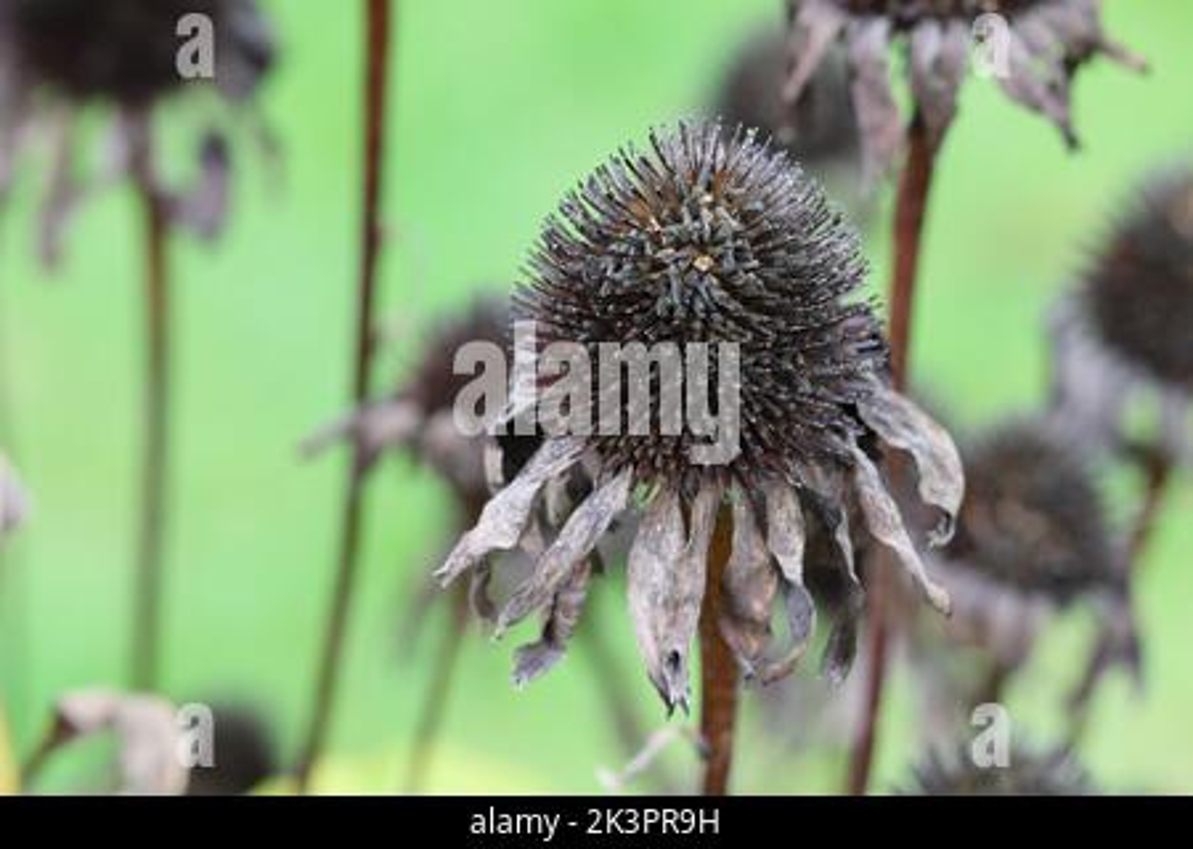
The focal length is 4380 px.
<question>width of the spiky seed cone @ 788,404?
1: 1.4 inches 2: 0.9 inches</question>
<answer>1: 1.4 inches</answer>
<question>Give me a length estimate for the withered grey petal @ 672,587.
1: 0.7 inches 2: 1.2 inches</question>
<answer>1: 0.7 inches</answer>
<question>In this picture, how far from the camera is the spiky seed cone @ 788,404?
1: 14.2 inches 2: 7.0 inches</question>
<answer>1: 14.2 inches</answer>
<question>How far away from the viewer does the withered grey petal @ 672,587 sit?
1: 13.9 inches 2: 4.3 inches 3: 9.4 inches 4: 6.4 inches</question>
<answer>1: 13.9 inches</answer>
